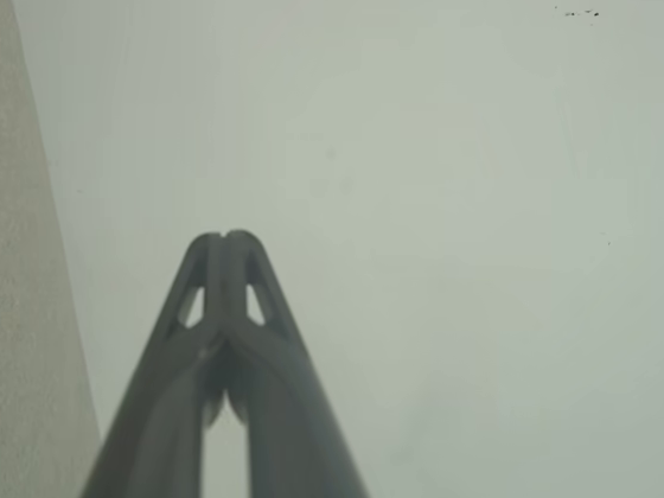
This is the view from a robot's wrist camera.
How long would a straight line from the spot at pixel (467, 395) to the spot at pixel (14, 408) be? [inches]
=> Roughly 21 in.
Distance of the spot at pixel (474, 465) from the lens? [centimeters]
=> Close to 78 cm.
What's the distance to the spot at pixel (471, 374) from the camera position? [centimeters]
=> The depth is 71 cm.
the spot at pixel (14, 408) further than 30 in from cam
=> no
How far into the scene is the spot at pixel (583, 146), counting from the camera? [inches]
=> It's about 23 in away.
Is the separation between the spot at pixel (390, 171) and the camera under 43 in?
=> yes
